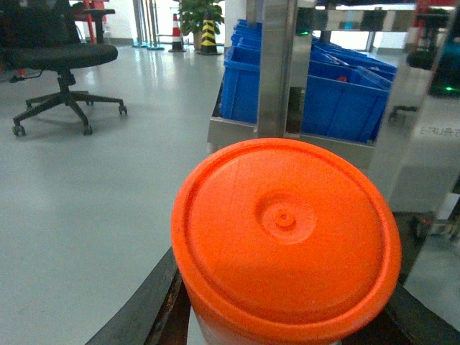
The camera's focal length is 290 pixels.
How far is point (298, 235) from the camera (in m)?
0.065
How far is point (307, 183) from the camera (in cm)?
6.7
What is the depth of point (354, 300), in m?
0.060
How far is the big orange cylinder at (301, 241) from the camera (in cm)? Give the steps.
True size ≈ 5.1 cm
Endpoints: (172, 241), (399, 241)
Size in the image = 399 - 172 = 227 px
Distance = focal length · true size / size in the image = 290 · 5.1 / 227 = 6.5 cm
